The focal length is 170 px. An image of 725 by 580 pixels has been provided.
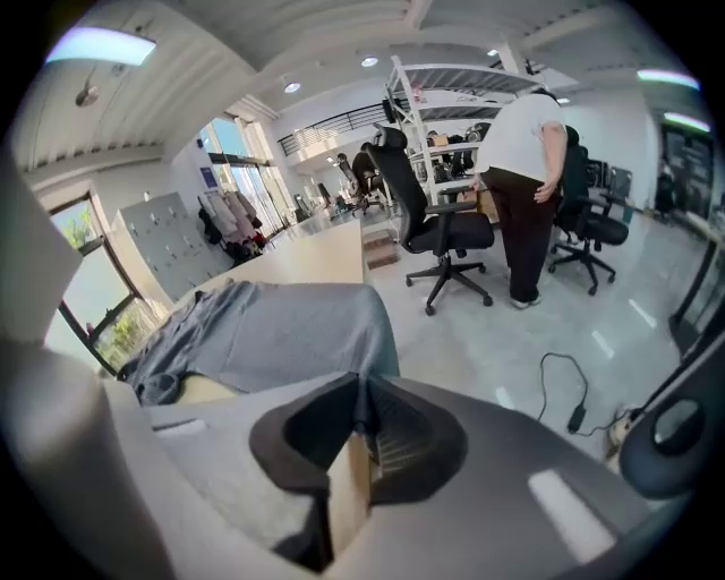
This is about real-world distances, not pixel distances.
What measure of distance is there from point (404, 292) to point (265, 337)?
4.214ft

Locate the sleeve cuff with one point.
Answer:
(162, 389)

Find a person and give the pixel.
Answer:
(527, 171)

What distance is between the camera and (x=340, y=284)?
9.24 inches

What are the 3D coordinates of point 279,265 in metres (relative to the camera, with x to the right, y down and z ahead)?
(-0.222, -0.064, 0.415)

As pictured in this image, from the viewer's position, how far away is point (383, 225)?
227.8 cm

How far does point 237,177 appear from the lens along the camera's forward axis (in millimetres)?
3386

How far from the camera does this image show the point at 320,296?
226 millimetres

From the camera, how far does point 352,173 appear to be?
2.682m

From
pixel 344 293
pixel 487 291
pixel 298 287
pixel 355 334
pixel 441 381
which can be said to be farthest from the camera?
pixel 487 291

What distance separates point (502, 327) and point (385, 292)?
91.4cm

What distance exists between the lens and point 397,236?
2137 millimetres

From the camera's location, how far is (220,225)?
7.263ft

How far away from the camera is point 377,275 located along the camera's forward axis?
5.696 feet

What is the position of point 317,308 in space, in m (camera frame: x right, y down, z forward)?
(-0.059, 0.023, 0.208)

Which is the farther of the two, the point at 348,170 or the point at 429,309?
the point at 348,170

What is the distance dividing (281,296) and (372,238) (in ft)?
6.632

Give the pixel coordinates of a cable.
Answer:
(578, 417)

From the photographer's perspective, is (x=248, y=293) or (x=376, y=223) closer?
(x=248, y=293)

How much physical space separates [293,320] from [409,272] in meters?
1.514
